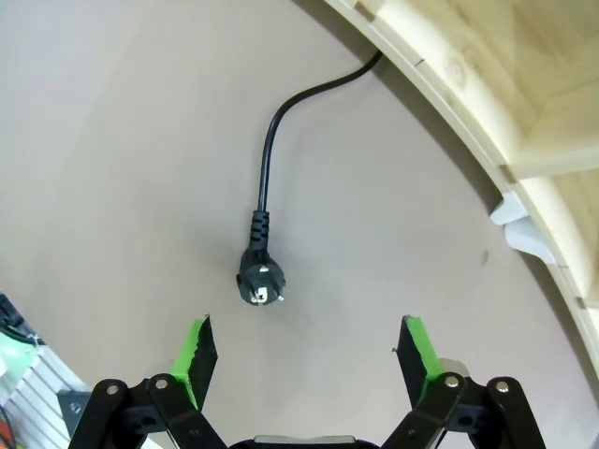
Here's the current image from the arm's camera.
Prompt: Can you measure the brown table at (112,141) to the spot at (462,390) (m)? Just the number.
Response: 0.296

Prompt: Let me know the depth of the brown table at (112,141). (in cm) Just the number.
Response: 25.4

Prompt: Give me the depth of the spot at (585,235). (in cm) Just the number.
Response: 27.4

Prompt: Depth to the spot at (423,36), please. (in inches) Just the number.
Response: 9.2

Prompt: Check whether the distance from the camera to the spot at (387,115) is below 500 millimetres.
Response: Yes.

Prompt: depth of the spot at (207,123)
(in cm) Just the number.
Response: 26.9

